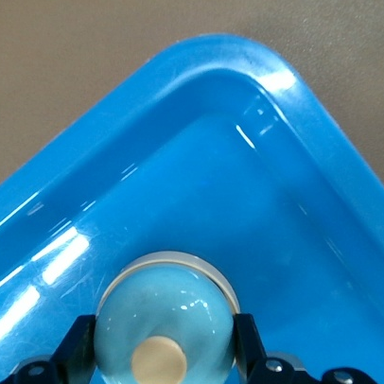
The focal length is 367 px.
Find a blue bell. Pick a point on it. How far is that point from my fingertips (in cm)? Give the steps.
Where the fingertips would meet: pixel (164, 330), depth ≈ 16.4 cm
Blue bell: pixel (166, 341), depth ≈ 12.3 cm
Forward = object depth − fingertip depth = 12.3 − 16.4 = -4.1 cm
Right of the fingertips ≈ 0.3 cm
Down from the fingertips ≈ -1.1 cm
Total distance = √(forward² + right² + down²) = √((-4.1)² + 0.3² + (-1.1)²) = 4.3 cm
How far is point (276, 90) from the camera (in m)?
0.13
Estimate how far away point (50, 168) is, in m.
0.14
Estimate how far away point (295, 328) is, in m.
0.16
